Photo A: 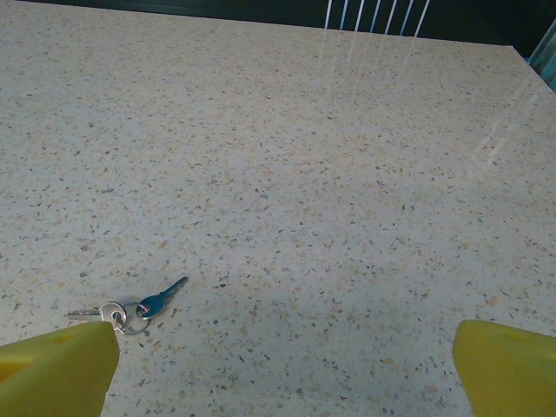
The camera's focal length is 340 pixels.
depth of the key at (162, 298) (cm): 17
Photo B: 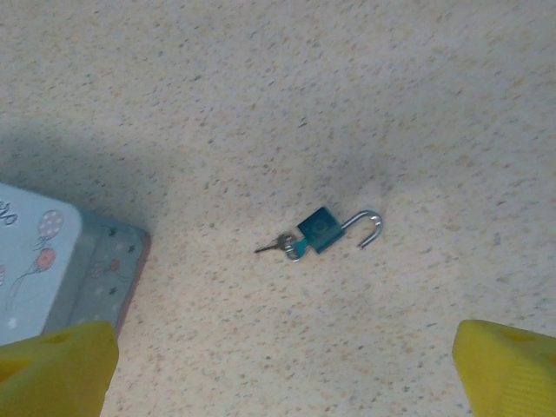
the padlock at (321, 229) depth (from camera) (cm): 23
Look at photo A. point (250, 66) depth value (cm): 34
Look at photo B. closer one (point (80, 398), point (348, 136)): point (80, 398)
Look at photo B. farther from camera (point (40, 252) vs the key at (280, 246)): key at (280, 246)
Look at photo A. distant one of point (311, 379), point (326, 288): point (326, 288)
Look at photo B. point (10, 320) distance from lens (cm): 18
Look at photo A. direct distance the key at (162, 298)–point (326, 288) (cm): 9
